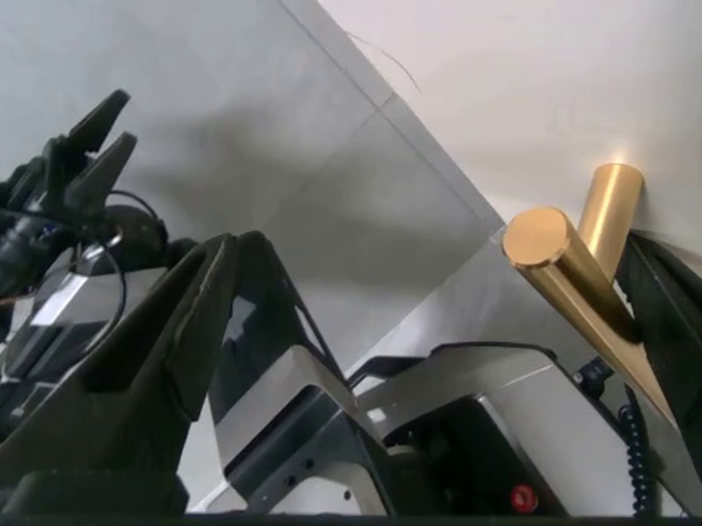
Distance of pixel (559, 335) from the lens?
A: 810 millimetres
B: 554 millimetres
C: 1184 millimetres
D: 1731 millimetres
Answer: A
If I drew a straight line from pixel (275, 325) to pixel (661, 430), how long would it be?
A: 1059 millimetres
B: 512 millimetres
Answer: B
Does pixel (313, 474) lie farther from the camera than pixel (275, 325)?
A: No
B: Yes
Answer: A
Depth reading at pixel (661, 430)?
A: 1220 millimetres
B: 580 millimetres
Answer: B
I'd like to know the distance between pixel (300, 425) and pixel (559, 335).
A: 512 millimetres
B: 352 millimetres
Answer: A
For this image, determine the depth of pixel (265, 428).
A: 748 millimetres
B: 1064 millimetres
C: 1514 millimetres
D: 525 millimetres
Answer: D
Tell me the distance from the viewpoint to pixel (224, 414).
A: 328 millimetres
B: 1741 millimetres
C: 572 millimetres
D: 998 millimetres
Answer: C
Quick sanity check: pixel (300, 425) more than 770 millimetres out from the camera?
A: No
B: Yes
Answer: A
